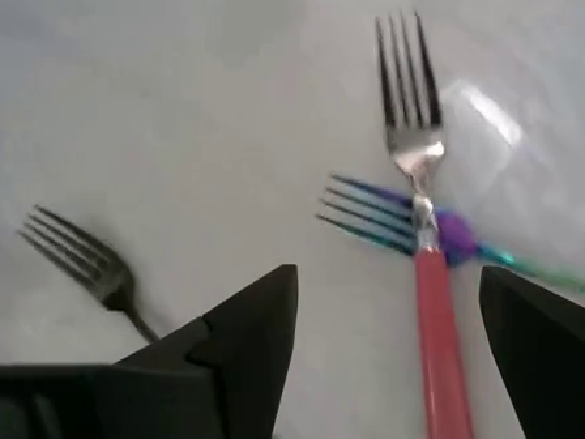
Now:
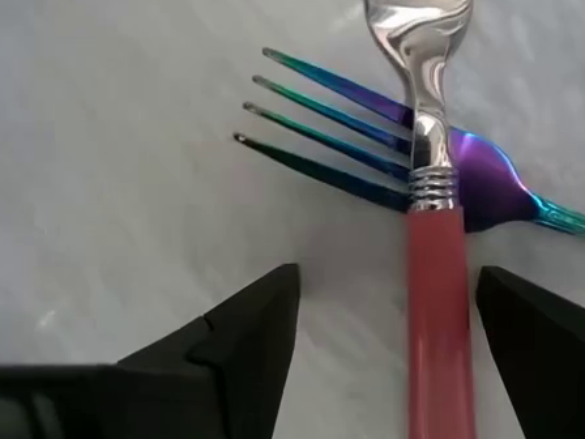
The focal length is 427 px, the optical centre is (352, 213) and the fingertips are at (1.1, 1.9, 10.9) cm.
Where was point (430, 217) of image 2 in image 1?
[426, 252]
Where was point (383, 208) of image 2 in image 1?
[401, 250]
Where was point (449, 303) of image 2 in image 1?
[443, 314]
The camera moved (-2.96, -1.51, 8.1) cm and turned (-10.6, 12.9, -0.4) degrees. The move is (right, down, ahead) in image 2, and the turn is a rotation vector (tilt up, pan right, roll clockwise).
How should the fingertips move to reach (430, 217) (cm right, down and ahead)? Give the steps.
Match in image 1: (426, 252)
Lens distortion: small
With the camera's turn undone = (426, 252) rotated by (10.6, -12.9, 0.4) degrees = (329, 173)
Parallax in x = 329 - 430 = -101 px
Pixels from centre = 329 - 352 = -23 px
Depth = (focal length · move right - pixels from centre · move ahead) / parallax = (427 · (-2.96) - (-23) · 8.1) / (-101) = (-1263.92 - (-186.3)) / (-101) = -1077.62 / (-101) = 10.7 cm
Right of the camera = (x - centre x) · depth / focal length = (430 - 352) · 10.7 / 427 = 2.0 cm
Down from the camera = (y - centre y) · depth / focal length = (217 - 213) · 10.7 / 427 = 0.1 cm
From the fingertips = (right, down, depth) - fingertips = (2.0, 0.1, 10.7) - (1.1, 1.9, 10.9) = (0.9, -1.8, -0.2) cm
Would closing now pinch that exact spot? maybe
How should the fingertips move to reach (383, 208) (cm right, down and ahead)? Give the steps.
Match in image 1: (401, 250)
Lens distortion: small
With the camera's turn undone = (401, 250) rotated by (10.6, -12.9, 0.4) degrees = (304, 170)
Parallax in x = 304 - 383 = -79 px
Pixels from centre = 304 - 352 = -48 px
Depth = (focal length · move right - pixels from centre · move ahead) / parallax = (427 · (-2.96) - (-48) · 8.1) / (-79) = (-1263.92 - (-388.8)) / (-79) = -875.12 / (-79) = 11.1 cm
Right of the camera = (x - centre x) · depth / focal length = (383 - 352) · 11.1 / 427 = 0.8 cm
Down from the camera = (y - centre y) · depth / focal length = (208 - 213) · 11.1 / 427 = -0.1 cm
From the fingertips = (right, down, depth) - fingertips = (0.8, -0.1, 11.1) - (1.1, 1.9, 10.9) = (-0.3, -2.0, 0.2) cm
Would closing now pinch that exact spot? no
